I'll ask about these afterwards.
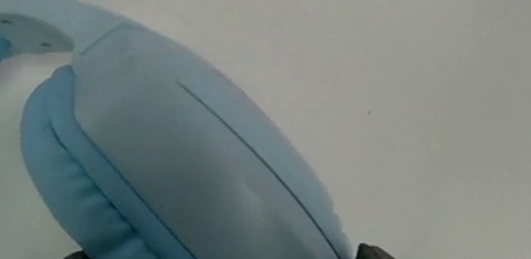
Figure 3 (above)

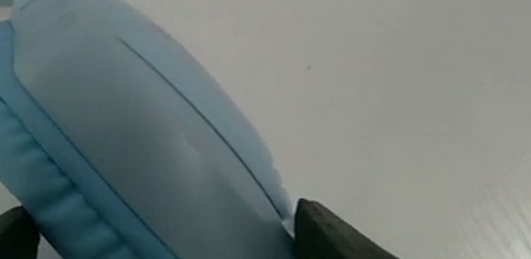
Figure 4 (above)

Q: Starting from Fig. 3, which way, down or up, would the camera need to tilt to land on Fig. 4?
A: down
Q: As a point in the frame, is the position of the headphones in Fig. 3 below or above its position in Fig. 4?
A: below
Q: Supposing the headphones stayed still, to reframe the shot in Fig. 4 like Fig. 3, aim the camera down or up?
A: up
